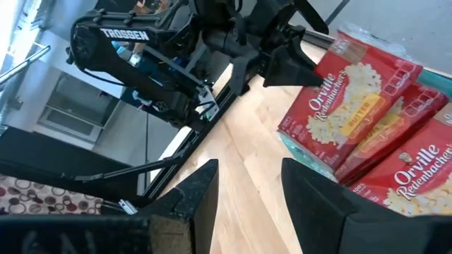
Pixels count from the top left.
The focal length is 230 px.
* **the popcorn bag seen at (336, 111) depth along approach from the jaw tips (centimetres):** 20
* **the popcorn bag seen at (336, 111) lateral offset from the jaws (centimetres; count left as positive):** -14
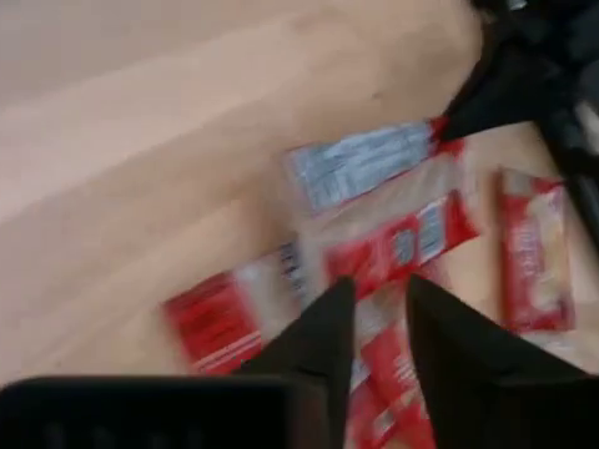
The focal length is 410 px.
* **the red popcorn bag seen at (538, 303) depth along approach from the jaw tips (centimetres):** 24
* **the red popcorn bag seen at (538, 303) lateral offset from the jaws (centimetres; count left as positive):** -17
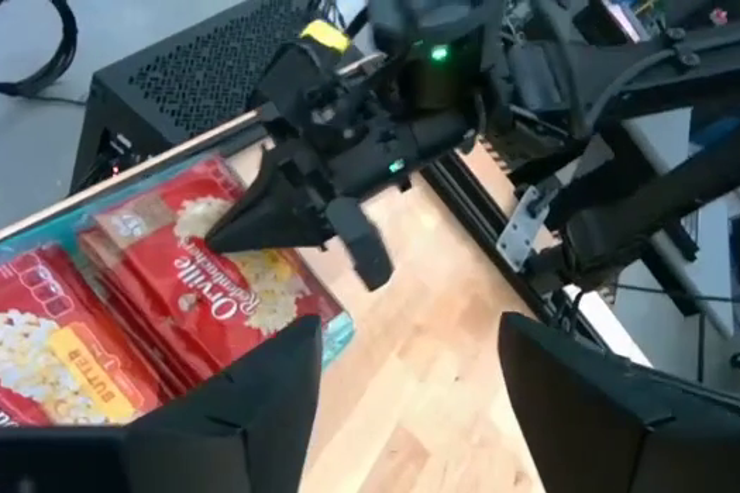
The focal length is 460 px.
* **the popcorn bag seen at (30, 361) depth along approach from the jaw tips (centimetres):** 11
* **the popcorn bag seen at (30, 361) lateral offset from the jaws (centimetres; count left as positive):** 19
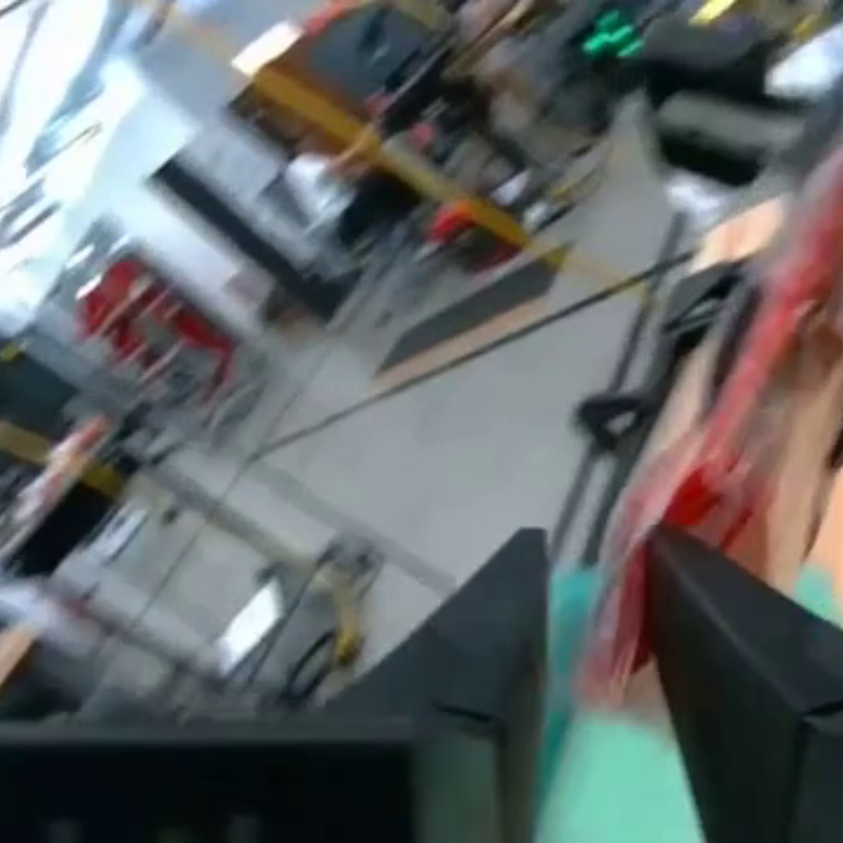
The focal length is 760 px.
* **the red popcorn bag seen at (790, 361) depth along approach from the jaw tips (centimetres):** 2
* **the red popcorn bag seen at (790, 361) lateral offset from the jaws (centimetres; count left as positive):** -3
